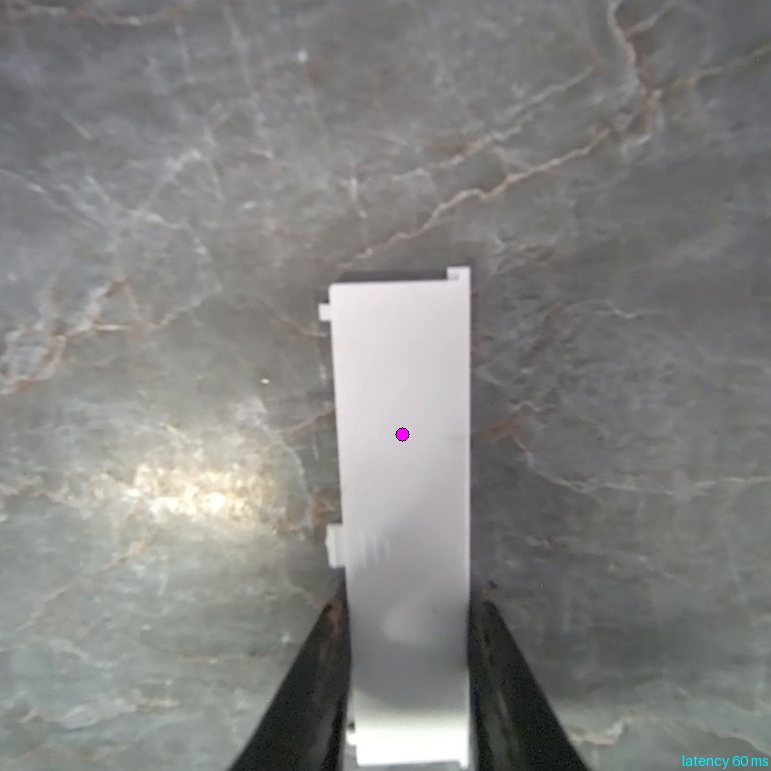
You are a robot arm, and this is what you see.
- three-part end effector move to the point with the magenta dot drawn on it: Left by 0 cm / up by 4 cm / forward by 1 cm.
